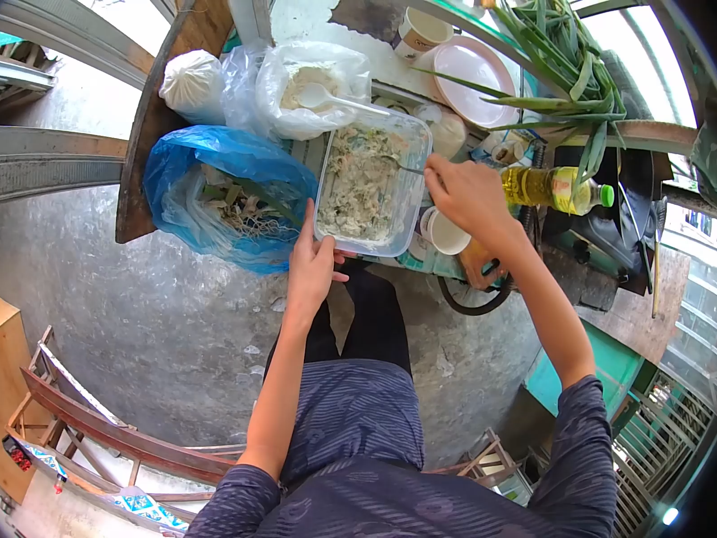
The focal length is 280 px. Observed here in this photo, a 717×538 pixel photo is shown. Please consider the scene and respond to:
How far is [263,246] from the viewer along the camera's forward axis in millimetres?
388

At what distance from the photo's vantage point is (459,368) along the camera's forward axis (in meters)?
1.838

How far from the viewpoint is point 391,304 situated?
754mm

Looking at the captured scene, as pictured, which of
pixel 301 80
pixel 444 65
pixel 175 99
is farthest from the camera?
pixel 444 65

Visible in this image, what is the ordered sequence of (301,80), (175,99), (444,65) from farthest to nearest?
(444,65) > (301,80) > (175,99)

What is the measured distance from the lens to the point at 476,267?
0.519m

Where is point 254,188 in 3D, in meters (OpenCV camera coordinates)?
(-0.141, -0.111, 0.348)

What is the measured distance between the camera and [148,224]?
0.259 m

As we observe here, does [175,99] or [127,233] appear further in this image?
[127,233]

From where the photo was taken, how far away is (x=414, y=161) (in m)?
0.395

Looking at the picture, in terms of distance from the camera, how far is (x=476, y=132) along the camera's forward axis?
425 millimetres

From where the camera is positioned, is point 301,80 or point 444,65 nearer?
point 301,80

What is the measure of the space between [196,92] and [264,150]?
101 mm

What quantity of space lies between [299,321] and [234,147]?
0.648 ft

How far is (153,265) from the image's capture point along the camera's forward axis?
1.095 metres

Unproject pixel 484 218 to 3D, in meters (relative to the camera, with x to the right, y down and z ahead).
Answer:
(0.131, -0.051, 0.262)

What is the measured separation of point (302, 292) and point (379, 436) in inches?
10.48

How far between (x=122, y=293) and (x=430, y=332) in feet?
5.899

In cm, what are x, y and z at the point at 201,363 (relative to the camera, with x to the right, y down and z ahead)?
(-89.0, 54.8, 132.7)

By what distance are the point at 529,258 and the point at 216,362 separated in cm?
155.3

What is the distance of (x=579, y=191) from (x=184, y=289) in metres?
1.516

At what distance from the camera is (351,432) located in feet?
1.194

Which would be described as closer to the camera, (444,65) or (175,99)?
(175,99)
